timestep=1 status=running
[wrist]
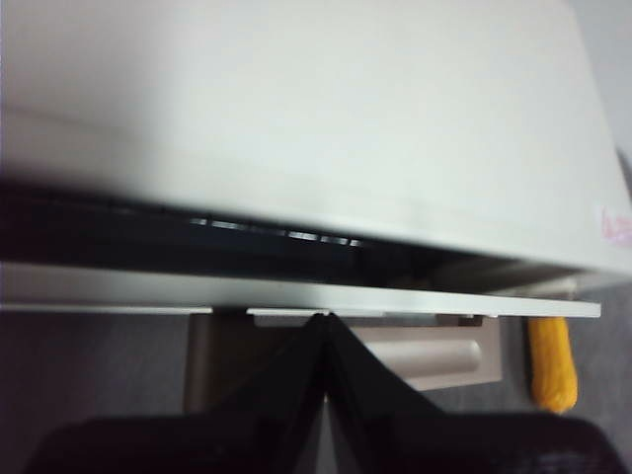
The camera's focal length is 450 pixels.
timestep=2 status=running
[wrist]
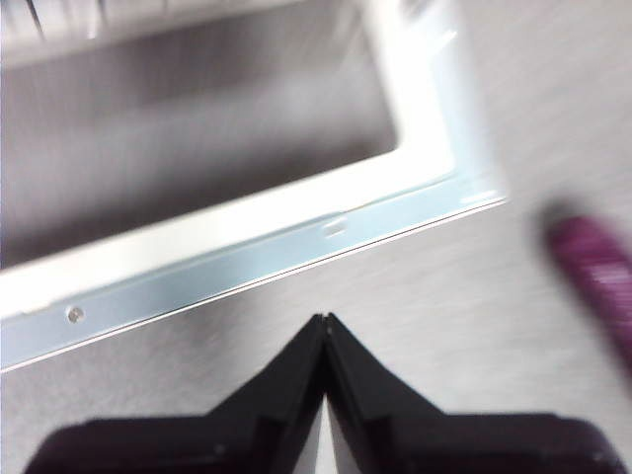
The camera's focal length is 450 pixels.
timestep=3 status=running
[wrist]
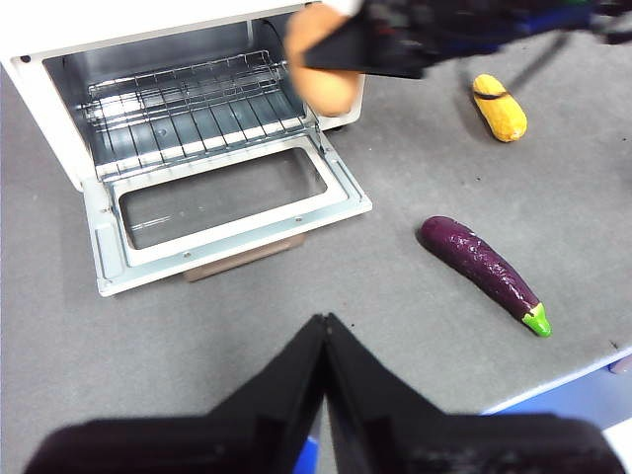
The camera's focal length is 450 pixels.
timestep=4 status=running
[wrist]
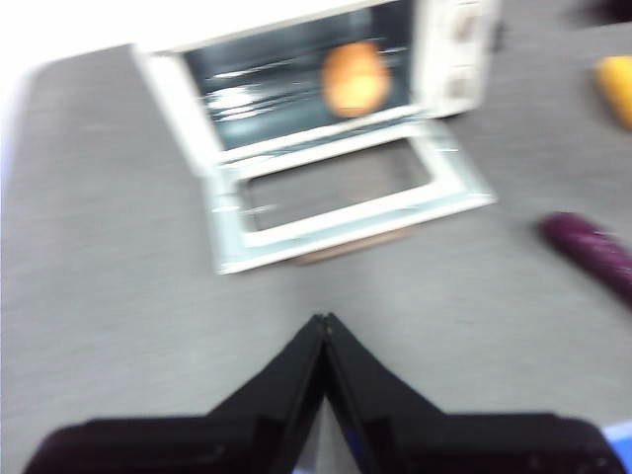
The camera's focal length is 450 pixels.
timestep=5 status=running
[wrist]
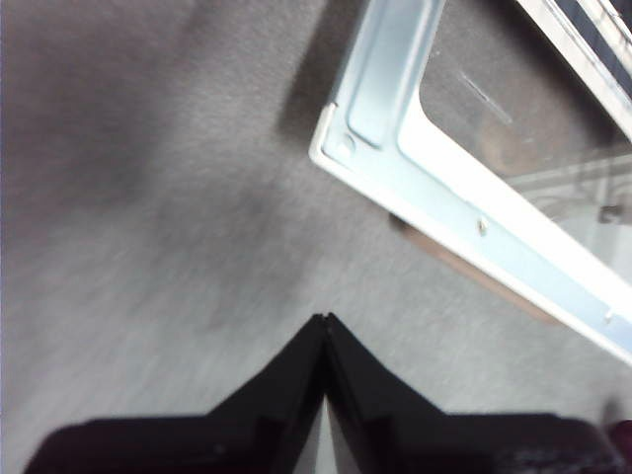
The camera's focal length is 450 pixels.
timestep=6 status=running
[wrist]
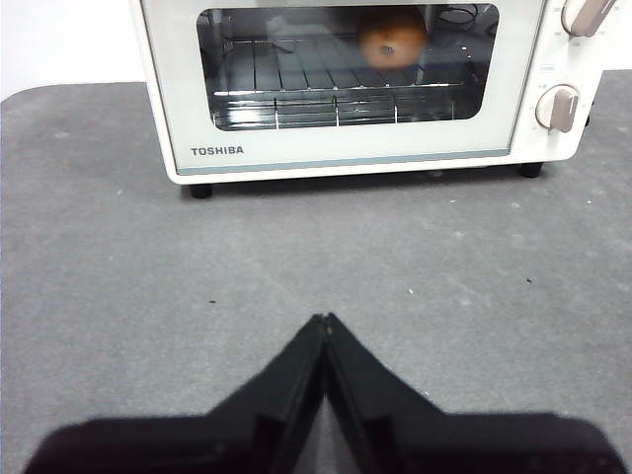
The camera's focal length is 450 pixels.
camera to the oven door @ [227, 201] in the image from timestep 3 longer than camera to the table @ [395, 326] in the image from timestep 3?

yes

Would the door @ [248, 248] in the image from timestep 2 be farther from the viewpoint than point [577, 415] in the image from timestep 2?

no

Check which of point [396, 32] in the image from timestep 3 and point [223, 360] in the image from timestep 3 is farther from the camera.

point [223, 360] in the image from timestep 3

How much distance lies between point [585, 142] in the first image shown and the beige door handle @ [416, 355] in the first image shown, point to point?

approx. 175 millimeters

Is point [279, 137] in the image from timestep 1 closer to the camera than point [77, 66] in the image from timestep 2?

yes

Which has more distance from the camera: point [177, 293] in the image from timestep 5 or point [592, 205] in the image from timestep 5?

point [592, 205] in the image from timestep 5

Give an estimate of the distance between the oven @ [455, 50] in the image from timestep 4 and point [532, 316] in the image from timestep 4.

approx. 296 millimeters

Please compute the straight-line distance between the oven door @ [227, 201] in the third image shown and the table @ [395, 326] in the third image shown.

approx. 253 millimeters

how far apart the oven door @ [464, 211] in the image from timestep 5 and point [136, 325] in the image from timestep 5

approx. 136 millimeters

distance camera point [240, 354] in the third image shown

approx. 443 millimeters

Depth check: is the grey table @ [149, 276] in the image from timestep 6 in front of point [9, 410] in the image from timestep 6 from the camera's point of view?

no

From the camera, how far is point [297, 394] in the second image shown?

approx. 85 millimeters

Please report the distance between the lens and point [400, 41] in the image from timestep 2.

approx. 270 millimeters

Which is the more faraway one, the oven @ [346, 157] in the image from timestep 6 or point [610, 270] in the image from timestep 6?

the oven @ [346, 157] in the image from timestep 6

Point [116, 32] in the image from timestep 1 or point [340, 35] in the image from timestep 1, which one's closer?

point [116, 32] in the image from timestep 1

